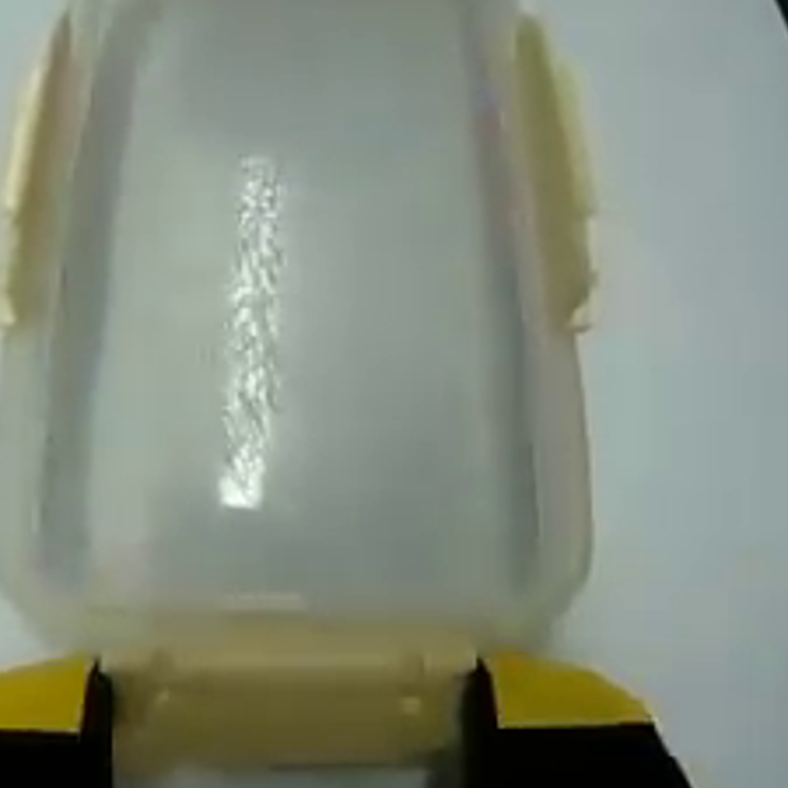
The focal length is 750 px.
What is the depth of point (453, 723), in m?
0.11
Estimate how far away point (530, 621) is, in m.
0.13
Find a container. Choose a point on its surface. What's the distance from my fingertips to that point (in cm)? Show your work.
Where the fingertips would meet: pixel (305, 602), depth ~ 12.4 cm
Container: pixel (302, 274), depth ~ 14.5 cm
Forward = object depth - fingertip depth = 14.5 - 12.4 = 2.1 cm
Right of the fingertips ~ -0.1 cm
Down from the fingertips ~ -5.8 cm
Total distance = sqrt(forward**2 + right**2 + down**2) = sqrt(2.1**2 + (-0.1)**2 + (-5.8)**2) = 6.2 cm
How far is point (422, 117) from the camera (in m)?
0.16
